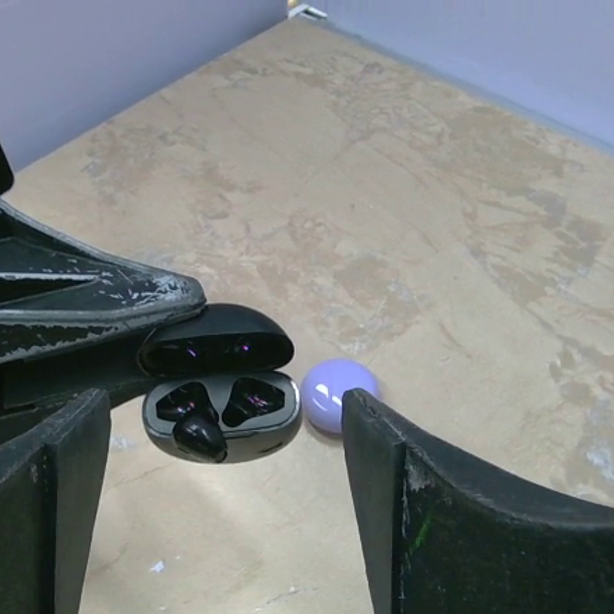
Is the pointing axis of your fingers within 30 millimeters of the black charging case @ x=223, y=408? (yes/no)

Yes.

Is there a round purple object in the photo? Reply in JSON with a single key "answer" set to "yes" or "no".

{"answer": "yes"}

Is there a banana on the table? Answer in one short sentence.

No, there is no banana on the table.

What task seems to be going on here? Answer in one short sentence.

Robot grippers seem to be handling a small earbud case, perhaps to put an earbud in or close the lid.

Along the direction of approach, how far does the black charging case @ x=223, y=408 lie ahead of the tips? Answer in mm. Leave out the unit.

6

